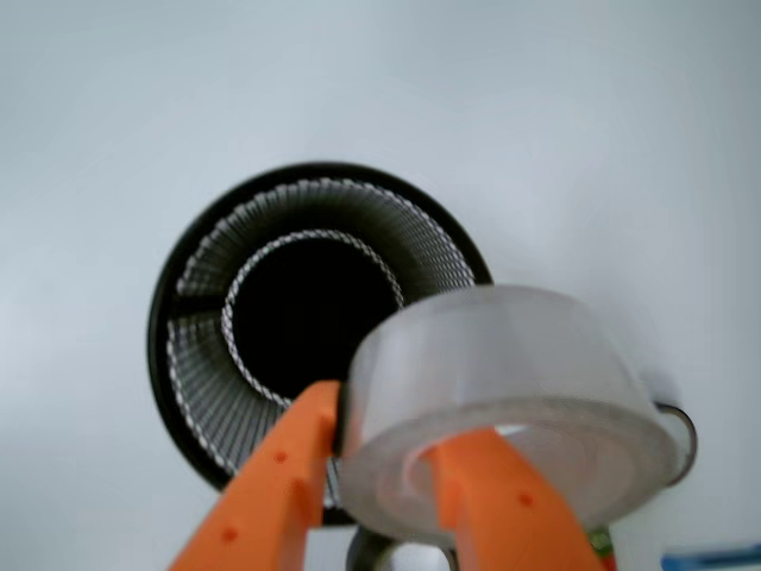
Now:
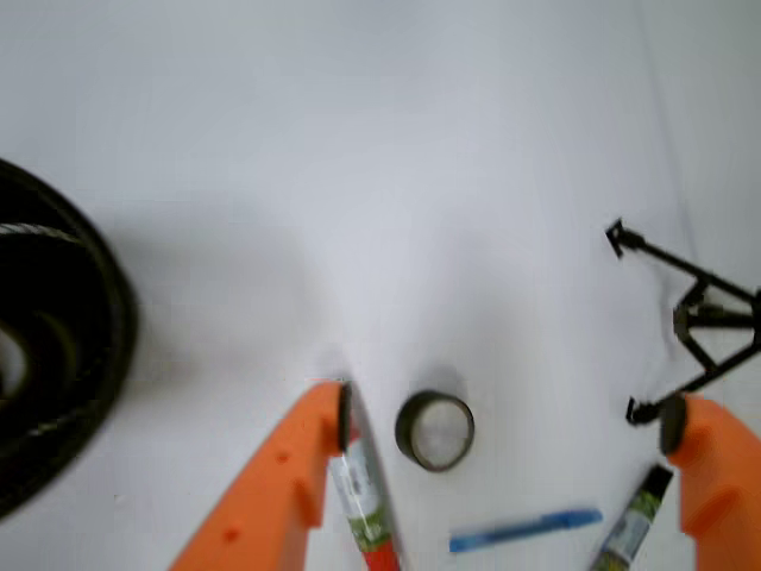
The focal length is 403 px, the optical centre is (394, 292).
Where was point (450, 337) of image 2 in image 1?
[663, 336]
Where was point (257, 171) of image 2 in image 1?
[483, 174]
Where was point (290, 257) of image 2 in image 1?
[511, 255]
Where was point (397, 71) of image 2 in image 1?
[614, 57]
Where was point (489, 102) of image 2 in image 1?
[709, 79]
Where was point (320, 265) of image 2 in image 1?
[537, 262]
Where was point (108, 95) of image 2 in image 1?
[368, 116]
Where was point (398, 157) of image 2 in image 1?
[614, 147]
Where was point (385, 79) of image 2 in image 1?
[602, 66]
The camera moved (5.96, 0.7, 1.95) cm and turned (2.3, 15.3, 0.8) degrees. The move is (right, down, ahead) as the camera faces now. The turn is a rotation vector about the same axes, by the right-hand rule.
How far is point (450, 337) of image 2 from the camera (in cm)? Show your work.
Same point in image 1: (663, 336)
Lens distortion: small
Corrected for the turn = (663, 336) rotated by (-2.3, -15.3, -0.8) degrees = (530, 343)
Parallax in x = 530 - 450 = 80 px
Pixels from centre = 530 - 394 = 136 px
Depth = (focal length · move right - pixels from centre · move ahead) / parallax = (403 · 5.96 - 136 · 1.95) / 80 = (2401.88 - 265.2) / 80 = 2136.68 / 80 = 26.7 cm
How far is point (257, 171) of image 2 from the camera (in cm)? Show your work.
Same point in image 1: (483, 174)
Lens distortion: small
Corrected for the turn = (483, 174) rotated by (-2.3, -15.3, -0.8) degrees = (372, 193)
Parallax in x = 372 - 257 = 115 px
Pixels from centre = 372 - 394 = -22 px
Depth = (focal length · move right - pixels from centre · move ahead) / parallax = (403 · 5.96 - (-22) · 1.95) / 115 = (2401.88 - (-42.9)) / 115 = 2444.78 / 115 = 21.3 cm
